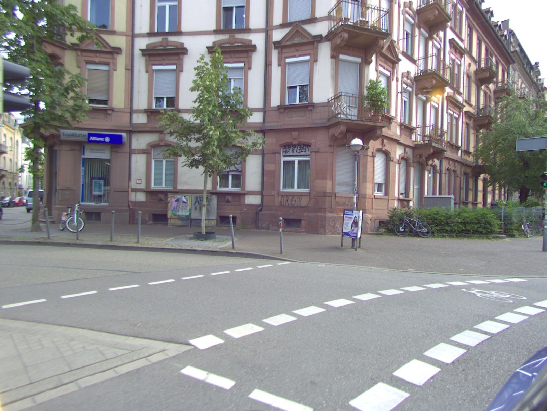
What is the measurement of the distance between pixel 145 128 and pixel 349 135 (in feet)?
31.3

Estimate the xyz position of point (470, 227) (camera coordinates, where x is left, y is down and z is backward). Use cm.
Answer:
(-904, 97, -1614)

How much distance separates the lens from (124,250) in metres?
9.56

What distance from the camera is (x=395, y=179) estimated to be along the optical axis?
1724 centimetres

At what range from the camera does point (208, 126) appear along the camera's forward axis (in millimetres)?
11055

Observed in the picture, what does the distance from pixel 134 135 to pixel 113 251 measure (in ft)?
28.2

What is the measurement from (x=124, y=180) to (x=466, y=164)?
23.8 metres

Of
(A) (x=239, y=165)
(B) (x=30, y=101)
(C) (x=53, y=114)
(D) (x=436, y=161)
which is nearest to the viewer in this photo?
(B) (x=30, y=101)

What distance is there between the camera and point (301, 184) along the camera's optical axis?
50.9 ft

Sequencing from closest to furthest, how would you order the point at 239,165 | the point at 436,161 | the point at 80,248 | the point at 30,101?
1. the point at 30,101
2. the point at 80,248
3. the point at 239,165
4. the point at 436,161

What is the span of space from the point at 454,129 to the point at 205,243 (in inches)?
789

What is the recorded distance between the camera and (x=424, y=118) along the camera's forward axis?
67.2ft

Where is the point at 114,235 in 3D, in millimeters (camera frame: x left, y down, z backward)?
(5840, 1040, -12116)

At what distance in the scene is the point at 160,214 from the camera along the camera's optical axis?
637 inches

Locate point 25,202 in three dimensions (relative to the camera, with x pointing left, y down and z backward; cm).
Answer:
(2186, -26, -2874)

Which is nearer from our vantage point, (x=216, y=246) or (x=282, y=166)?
(x=216, y=246)

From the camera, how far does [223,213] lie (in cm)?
1577

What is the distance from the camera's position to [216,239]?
37.8 feet

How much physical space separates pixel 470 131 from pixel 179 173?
22749 millimetres

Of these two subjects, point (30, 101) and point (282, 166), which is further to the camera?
point (282, 166)

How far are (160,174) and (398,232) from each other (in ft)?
37.8

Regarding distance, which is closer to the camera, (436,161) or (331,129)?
(331,129)

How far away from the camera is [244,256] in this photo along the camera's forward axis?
943 cm
